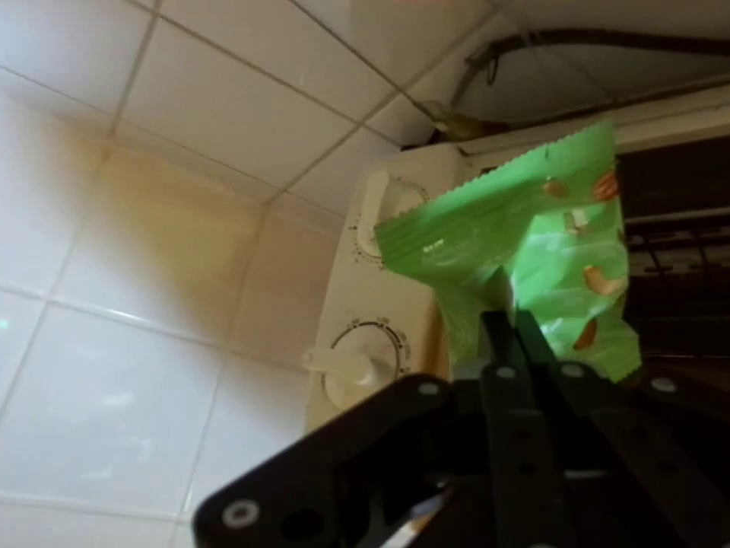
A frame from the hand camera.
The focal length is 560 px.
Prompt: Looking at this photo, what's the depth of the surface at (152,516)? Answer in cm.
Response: 37.2 cm

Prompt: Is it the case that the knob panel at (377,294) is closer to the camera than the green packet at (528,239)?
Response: no

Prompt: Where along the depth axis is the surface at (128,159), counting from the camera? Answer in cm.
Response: 40.6 cm

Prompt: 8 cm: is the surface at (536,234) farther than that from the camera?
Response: yes

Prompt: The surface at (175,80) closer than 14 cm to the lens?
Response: no

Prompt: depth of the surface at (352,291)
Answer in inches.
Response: 11.2 in

